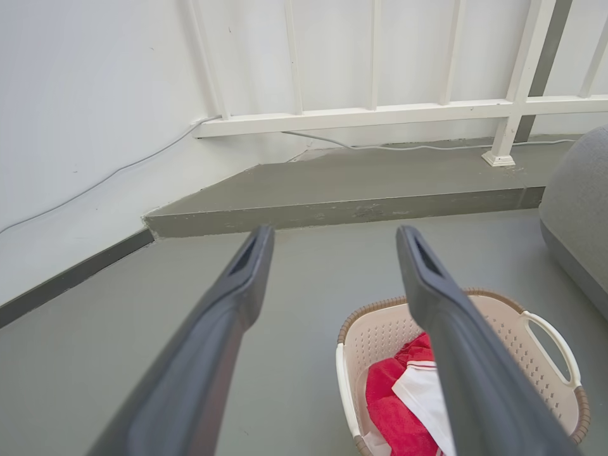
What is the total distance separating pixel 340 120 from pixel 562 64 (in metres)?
0.761

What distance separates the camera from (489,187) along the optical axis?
0.789 m

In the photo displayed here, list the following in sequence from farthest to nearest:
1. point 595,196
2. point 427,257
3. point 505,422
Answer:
1. point 595,196
2. point 427,257
3. point 505,422

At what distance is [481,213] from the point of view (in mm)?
819

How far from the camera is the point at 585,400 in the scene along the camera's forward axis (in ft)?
1.077

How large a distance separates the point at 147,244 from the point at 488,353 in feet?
3.008

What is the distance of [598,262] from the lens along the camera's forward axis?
481 mm

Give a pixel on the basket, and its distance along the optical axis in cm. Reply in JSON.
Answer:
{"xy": [521, 342], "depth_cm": 43.1}

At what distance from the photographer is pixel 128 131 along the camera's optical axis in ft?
2.312

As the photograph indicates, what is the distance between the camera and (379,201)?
797 millimetres

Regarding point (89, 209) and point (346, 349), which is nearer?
point (346, 349)

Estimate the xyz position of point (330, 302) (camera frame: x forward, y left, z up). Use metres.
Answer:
(0.652, -0.056, -0.156)

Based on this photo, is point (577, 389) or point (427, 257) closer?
point (427, 257)

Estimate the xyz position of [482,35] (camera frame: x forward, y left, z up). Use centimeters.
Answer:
(85.9, -53.4, 58.0)

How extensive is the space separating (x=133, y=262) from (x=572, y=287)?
101.8 cm

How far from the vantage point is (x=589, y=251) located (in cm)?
49.6

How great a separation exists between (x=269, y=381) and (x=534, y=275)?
592mm

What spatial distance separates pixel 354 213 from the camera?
2.693 feet
